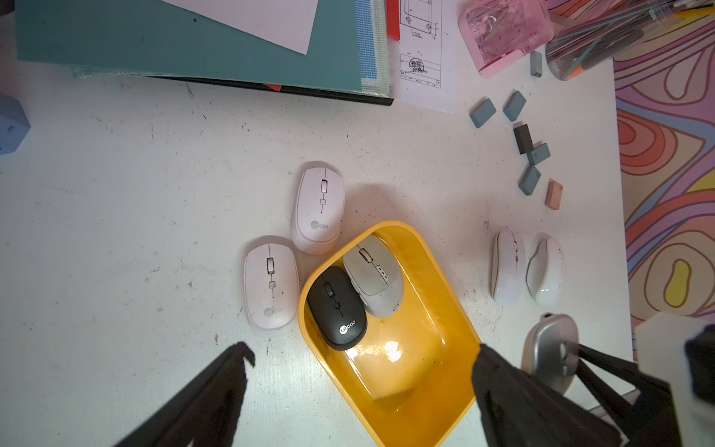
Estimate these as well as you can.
### Of pixel (454,310) and pixel (425,211), which lies nearer to the camera?
pixel (454,310)

### please estimate depth for the black mouse at (336,310)
Measure in cm. Write numbers in words.
thirty centimetres

### Tell me how far it is between the white worktop at (155,194) and the black mouse at (336,310). Measure in cm. Write numbers in words.
twenty-three centimetres

### Need depth of the white worktop at (155,194) from the camera. Measure in cm. Write numbers in words.
twenty-six centimetres

### need distance pixel (610,95) to the grey mouse at (373,276)
Measure in cm. Write numbers in words.
sixty-seven centimetres

### Less than 10 centimetres from the camera: is that where the grey mouse at (373,276) is? Return a boolean.
false

### If you measured from the camera, would pixel (218,306) or pixel (610,95) be closer?
pixel (218,306)

### From where this photo was taken, how far away is pixel (266,85) (cm)? Write numbers in words.
twenty-nine centimetres

